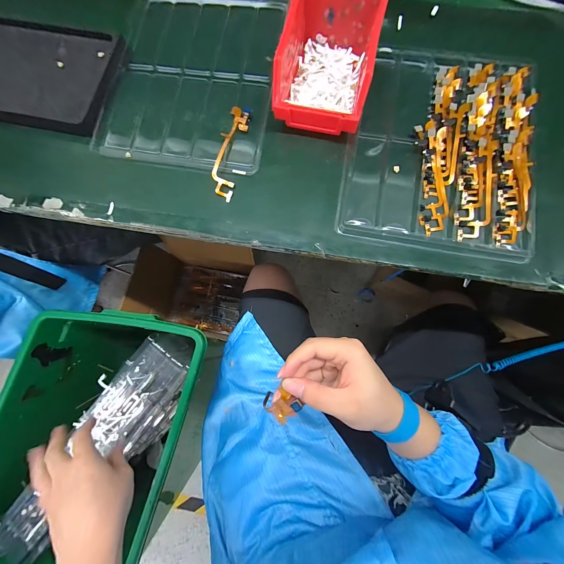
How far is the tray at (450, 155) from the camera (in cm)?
30.8
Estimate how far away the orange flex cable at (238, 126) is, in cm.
32.2
